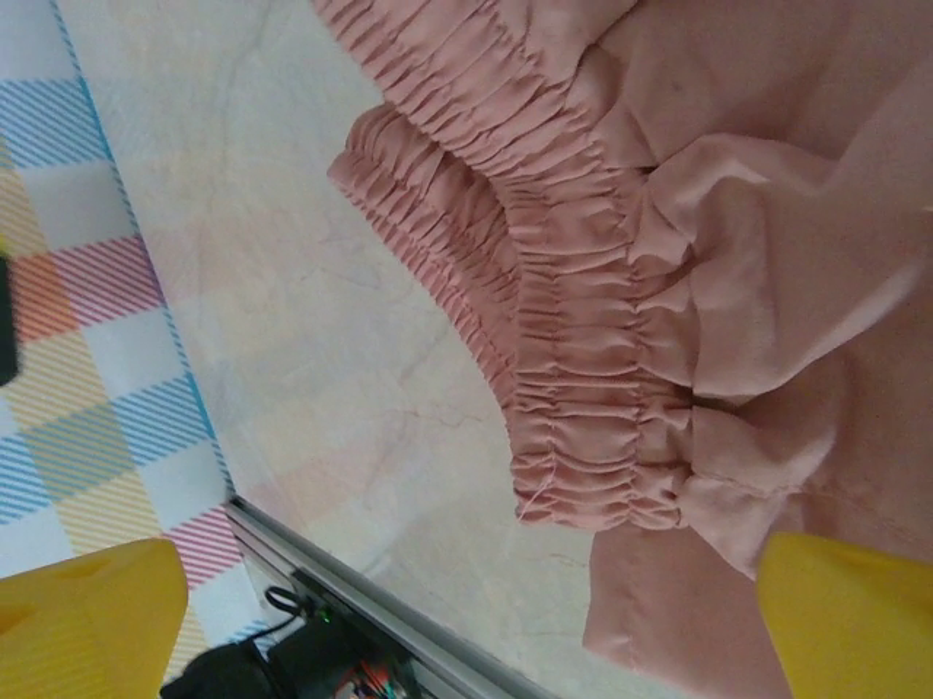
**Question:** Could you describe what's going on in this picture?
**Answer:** A dusty pink garment with a gathered, elasticated band lies on a pale, marbled surface, with two yellow gripper fingers showing at the bottom edge. A colourful checked covering fills the left side. Near the bottom there is a grey metal rail with some dark equipment and wires beside it.

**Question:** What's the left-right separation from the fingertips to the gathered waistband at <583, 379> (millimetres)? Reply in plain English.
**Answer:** About 26 mm to the right, I think.

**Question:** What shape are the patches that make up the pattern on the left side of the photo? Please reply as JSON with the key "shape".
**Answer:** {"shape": "square"}

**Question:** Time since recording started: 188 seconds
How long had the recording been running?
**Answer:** It had been running for 188 seconds.

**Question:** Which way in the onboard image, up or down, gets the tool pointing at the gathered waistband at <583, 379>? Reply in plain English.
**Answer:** Camera frame says up.

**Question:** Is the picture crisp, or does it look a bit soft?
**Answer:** It looks a bit soft and grainy, though the folds in the fabric are still easy to make out.

